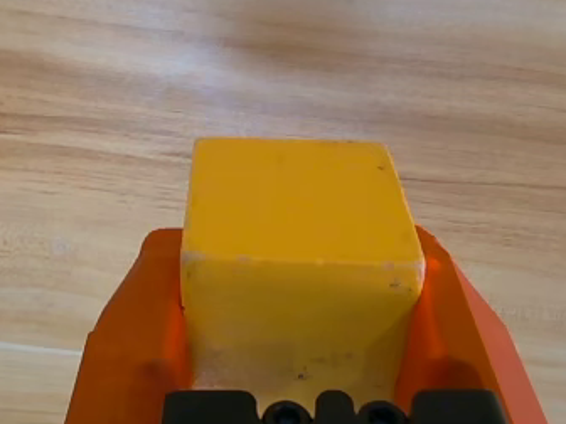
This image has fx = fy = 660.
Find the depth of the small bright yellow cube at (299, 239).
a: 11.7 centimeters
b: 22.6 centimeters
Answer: a
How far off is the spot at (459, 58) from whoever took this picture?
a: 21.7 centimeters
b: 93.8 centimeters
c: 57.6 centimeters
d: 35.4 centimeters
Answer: a
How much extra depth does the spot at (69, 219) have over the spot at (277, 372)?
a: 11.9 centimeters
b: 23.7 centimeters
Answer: a
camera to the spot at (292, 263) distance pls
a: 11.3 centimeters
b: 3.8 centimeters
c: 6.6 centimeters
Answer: a
